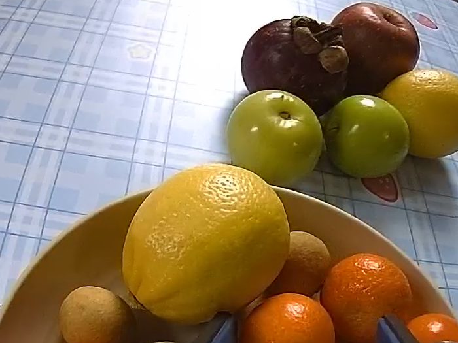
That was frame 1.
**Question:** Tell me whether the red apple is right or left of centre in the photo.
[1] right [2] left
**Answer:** 1

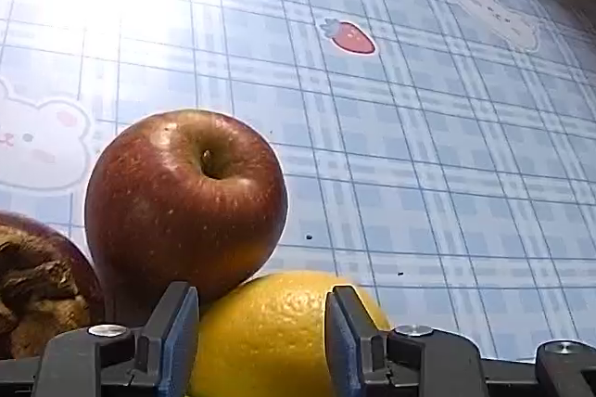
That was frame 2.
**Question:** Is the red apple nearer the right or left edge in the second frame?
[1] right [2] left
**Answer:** 2

